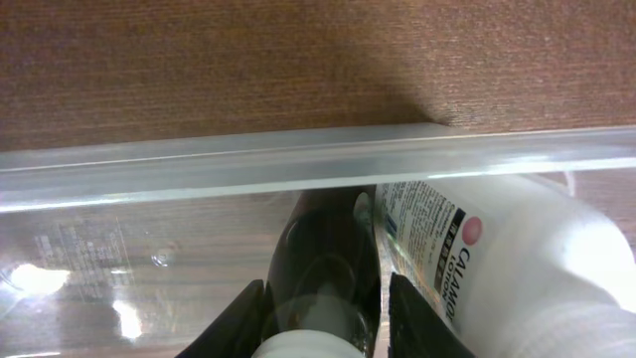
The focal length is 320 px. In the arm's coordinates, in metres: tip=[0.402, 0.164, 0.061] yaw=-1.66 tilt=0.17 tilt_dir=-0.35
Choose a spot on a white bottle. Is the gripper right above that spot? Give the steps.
White bottle: at (507, 268)
Spot straight below the gripper: (309, 211)
Offset right in the picture ≈ 0.037 m
Offset up in the picture ≈ 0.024 m (measured parallel to the ground, though from here the point appears below the landing spot)
Picture right, in the arm's axes = (cos(yaw), sin(yaw)) = (cos(-1.66), sin(-1.66)) = (-0.089, -0.996)
Picture up, in the arm's axes = (-sin(yaw), cos(yaw)) = (0.996, -0.089)
Move = offset right × picture right + offset up × picture up = 0.037 × (-0.089, -0.996) + 0.024 × (0.996, -0.089) = (0.021, -0.039) m
New position = tip + move = (0.402, 0.164) + (0.021, -0.039) = (0.423, 0.125) m
Length of the move = √(0.021² + (-0.039)²) = 0.044 m
Lined up (within 0.02 m)? 0.044 ≥ 0.02, so no
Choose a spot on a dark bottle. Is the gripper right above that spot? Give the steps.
Dark bottle: at (323, 250)
Spot straight below the gripper: (309, 211)
Offset right in the picture ≈ 0.003 m
Offset up in the picture ≈ 0.014 m (measured parallel to the ground, though from here the point appears below the landing spot)
Picture right, in the arm's axes = (cos(yaw), sin(yaw)) = (cos(-1.66), sin(-1.66)) = (-0.089, -0.996)
Picture up, in the arm's axes = (-sin(yaw), cos(yaw)) = (0.996, -0.089)
Move = offset right × picture right + offset up × picture up = 0.003 × (-0.089, -0.996) + 0.014 × (0.996, -0.089) = (0.014, -0.004) m
New position = tip + move = (0.402, 0.164) + (0.014, -0.004) = (0.416, 0.160) m
Length of the move = √(0.014² + (-0.004)²) = 0.015 m
Lined up (within 0.02 m)? 0.015 < 0.02, so yes
